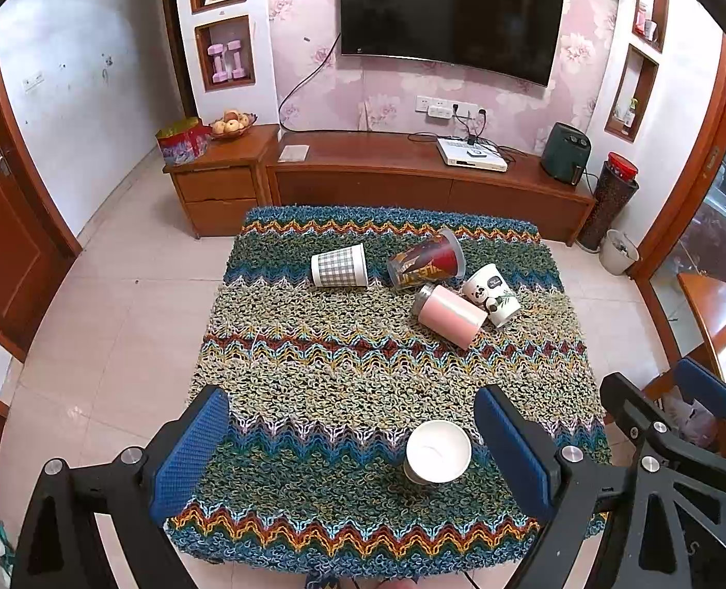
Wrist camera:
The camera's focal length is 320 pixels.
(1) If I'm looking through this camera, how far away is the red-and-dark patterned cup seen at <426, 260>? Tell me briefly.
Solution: It's about 49.3 centimeters away.
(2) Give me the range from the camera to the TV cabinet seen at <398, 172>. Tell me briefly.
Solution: Looks like 134.3 centimeters.
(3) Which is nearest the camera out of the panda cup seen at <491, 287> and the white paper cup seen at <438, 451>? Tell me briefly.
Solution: That's the white paper cup.
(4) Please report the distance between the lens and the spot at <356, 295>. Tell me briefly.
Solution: Approximately 52.2 centimeters.
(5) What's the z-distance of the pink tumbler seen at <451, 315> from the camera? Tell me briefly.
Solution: That's 43.9 centimeters.
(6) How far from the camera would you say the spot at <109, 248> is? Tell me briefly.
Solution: The spot at <109, 248> sits about 148.7 centimeters away.
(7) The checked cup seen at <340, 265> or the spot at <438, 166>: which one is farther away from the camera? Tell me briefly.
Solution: It would be the spot at <438, 166>.
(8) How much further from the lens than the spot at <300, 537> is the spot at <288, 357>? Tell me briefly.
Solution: Roughly 15.2 centimeters.
